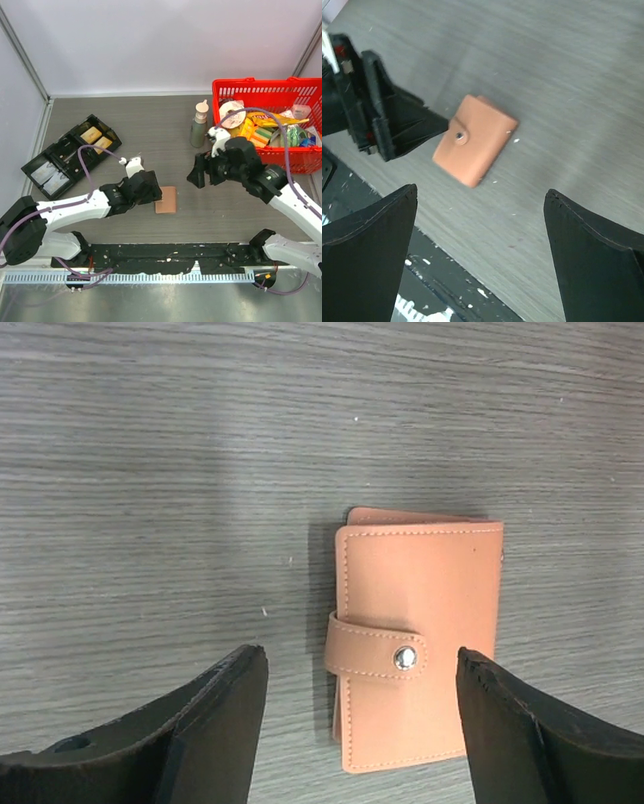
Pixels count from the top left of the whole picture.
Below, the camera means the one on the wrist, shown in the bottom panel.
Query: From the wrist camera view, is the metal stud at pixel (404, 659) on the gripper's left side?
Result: no
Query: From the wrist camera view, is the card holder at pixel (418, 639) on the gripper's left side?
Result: no
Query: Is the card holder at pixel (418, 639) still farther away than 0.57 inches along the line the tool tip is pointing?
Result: yes
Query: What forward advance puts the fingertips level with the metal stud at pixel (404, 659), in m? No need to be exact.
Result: Roughly 0.02 metres ahead of the tips.
